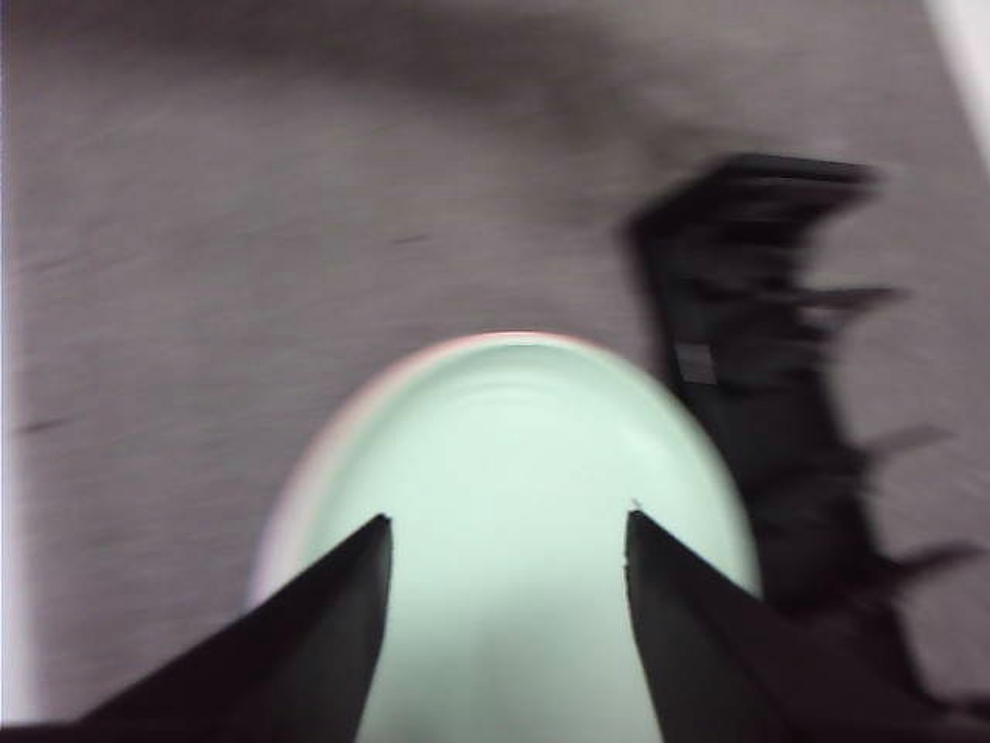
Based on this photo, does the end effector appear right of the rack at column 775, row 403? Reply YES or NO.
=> NO
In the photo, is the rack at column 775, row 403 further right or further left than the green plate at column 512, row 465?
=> right
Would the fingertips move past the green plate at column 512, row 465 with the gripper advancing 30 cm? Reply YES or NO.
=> YES
